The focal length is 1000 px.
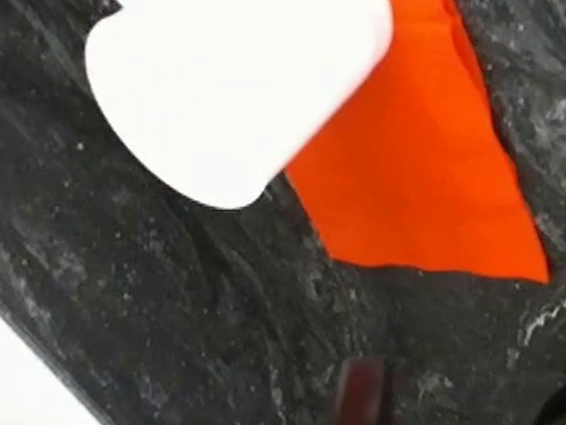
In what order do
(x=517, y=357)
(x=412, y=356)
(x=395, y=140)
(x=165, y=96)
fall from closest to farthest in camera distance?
(x=165, y=96) < (x=395, y=140) < (x=517, y=357) < (x=412, y=356)

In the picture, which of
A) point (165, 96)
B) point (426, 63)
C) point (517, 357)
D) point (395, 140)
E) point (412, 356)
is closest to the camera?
point (165, 96)

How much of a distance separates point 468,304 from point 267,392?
0.559ft

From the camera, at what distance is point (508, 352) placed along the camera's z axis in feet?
1.484

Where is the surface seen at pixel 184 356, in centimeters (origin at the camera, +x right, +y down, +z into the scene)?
(-5.1, 7.7, 54.9)

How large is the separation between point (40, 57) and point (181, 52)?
0.721 feet

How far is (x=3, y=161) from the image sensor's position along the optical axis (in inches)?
19.97

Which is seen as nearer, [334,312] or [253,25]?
[253,25]

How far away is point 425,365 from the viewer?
0.505 m

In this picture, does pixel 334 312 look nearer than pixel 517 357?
No

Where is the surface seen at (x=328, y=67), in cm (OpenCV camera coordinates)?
(1.6, -4.9, 34.9)

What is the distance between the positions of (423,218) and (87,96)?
7.63 inches

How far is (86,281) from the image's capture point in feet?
1.717

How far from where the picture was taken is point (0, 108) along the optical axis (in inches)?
20.06

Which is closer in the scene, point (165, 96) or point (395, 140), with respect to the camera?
point (165, 96)

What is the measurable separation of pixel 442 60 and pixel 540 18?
0.043 meters

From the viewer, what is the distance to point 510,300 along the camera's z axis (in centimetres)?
42.8

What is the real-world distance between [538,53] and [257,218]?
0.685 feet

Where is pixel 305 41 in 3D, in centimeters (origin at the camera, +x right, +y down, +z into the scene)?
(0.9, -5.6, 34.2)

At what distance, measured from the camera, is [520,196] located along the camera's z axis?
1.249ft

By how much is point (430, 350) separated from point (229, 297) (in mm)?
129

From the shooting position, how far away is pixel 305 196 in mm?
470

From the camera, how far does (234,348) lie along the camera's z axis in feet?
1.863
